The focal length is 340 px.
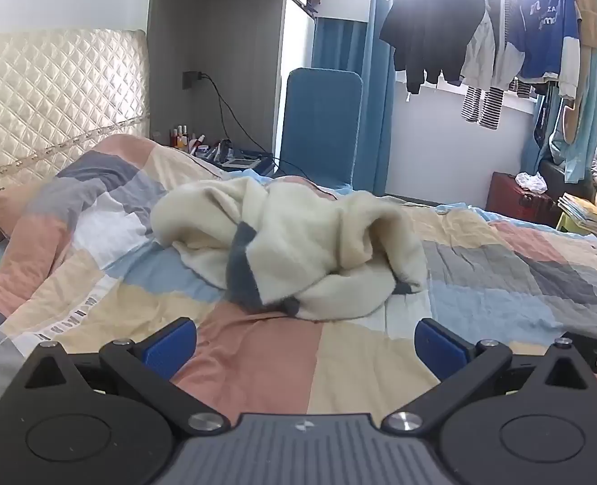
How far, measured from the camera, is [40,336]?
0.364 meters

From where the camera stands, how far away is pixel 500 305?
0.477m

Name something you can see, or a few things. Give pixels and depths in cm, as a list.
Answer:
- cluttered bedside table (217, 149): 148.2 cm
- red box (519, 194): 171.5 cm
- blue chair (321, 122): 149.3 cm
- quilted cream headboard (37, 109): 68.1 cm

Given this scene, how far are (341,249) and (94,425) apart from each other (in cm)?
42.4

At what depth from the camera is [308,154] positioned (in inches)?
61.16

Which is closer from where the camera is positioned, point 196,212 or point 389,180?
point 196,212

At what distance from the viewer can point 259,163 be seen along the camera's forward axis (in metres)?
1.412

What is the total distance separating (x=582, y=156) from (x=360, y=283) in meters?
1.525

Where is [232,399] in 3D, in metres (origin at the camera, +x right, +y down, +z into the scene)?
(-0.070, 0.164, 0.323)

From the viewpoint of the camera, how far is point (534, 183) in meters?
1.719

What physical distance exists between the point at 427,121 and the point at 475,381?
2.426 metres

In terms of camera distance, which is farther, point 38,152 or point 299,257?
point 38,152

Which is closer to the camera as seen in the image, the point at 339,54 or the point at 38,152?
the point at 38,152

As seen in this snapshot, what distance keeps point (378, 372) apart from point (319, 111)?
1.347 meters

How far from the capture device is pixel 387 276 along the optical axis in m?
0.491

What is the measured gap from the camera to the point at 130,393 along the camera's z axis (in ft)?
0.236

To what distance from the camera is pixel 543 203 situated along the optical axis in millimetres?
1625

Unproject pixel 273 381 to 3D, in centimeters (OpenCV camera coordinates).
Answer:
(-2.8, 14.9, 34.4)
